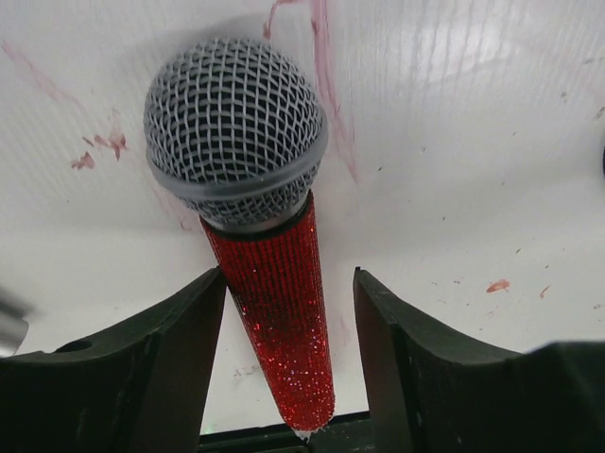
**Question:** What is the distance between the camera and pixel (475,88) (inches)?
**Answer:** About 5.2 inches

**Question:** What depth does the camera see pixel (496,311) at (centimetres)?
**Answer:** About 23.6 centimetres

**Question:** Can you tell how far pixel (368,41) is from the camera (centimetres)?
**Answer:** About 11.8 centimetres

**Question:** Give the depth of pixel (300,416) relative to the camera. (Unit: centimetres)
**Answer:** About 21.2 centimetres

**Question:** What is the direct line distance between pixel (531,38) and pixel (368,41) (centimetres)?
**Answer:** About 5.6 centimetres

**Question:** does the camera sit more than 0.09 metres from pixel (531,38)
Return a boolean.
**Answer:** True

